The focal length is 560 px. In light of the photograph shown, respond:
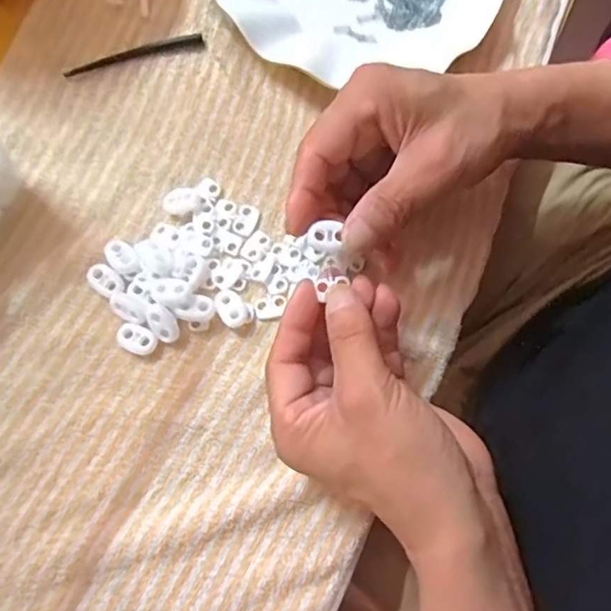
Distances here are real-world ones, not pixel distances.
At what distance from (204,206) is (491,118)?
0.167m

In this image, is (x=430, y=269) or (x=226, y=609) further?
(x=430, y=269)

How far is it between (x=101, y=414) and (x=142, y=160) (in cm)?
15.2

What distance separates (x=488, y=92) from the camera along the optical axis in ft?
0.894

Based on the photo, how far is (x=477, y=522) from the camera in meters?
0.227

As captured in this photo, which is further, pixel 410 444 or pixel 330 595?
pixel 330 595

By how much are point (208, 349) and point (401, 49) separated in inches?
8.96

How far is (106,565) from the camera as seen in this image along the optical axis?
11.44 inches

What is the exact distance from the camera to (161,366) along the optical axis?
320mm

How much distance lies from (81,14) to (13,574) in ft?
1.079

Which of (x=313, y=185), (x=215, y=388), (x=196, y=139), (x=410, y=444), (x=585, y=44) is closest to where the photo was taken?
(x=410, y=444)

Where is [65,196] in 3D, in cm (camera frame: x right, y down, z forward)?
(-14.1, -6.3, 34.5)

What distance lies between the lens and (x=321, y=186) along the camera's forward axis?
279 mm

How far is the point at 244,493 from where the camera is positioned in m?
0.297

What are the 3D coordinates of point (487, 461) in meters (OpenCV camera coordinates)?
(0.086, 0.074, 0.256)

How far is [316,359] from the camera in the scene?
290mm

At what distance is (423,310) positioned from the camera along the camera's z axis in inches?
12.74

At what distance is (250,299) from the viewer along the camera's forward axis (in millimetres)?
328

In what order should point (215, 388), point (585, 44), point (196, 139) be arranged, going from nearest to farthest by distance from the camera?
point (215, 388) → point (196, 139) → point (585, 44)

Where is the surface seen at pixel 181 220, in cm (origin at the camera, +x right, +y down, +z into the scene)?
(-7.2, -4.9, 33.8)

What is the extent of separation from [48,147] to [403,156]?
0.217 meters

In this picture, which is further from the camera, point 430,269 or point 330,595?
point 430,269

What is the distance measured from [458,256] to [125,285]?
0.195m
